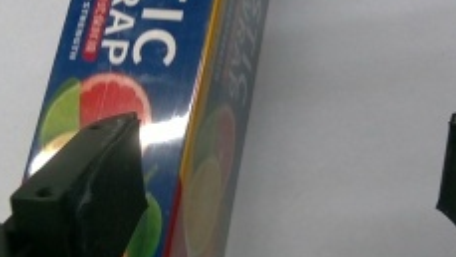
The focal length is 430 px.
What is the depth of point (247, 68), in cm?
16.6
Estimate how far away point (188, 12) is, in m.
0.132
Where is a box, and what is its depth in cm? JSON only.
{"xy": [158, 48], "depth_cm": 13.1}
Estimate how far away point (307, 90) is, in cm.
17.3
